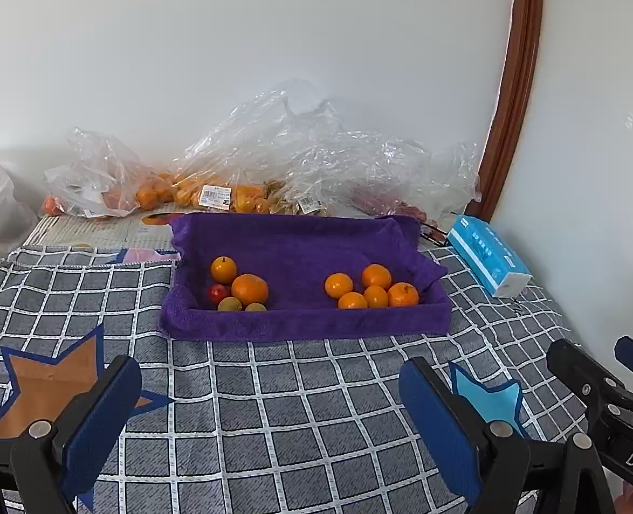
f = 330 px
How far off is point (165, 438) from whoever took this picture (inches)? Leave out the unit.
9
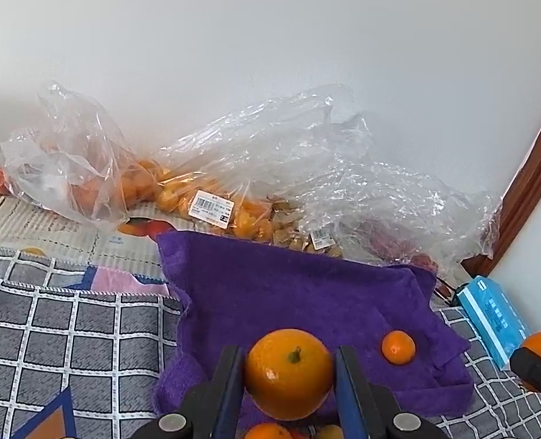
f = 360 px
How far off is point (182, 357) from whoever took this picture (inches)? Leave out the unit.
9
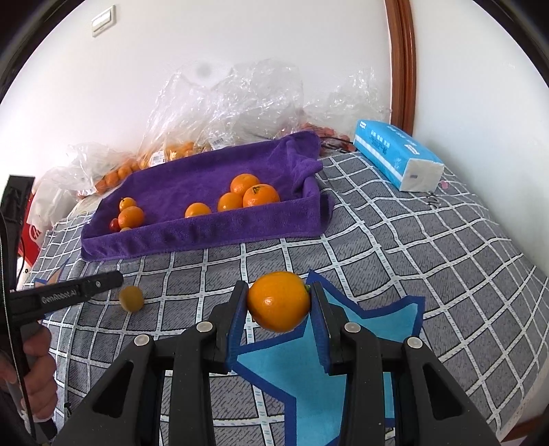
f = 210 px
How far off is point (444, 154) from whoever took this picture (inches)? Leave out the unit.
14
